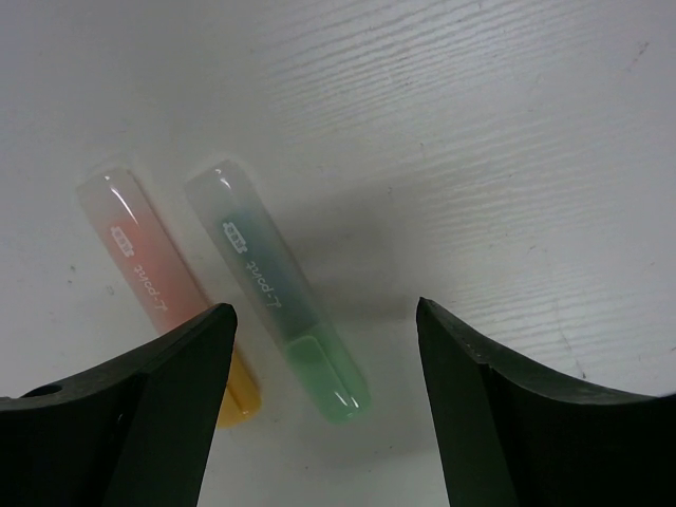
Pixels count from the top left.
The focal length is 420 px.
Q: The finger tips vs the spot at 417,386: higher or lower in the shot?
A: In the shot, the finger tips appear higher than the spot at 417,386.
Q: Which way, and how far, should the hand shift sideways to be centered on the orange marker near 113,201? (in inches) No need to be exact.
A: Maybe 3in to the left.
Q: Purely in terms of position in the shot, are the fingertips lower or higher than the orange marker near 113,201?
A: The fingertips are lower in the shot.
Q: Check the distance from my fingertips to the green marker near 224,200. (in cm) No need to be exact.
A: 6cm in a straight line.
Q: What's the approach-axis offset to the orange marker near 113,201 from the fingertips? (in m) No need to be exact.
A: 0.04m or so.
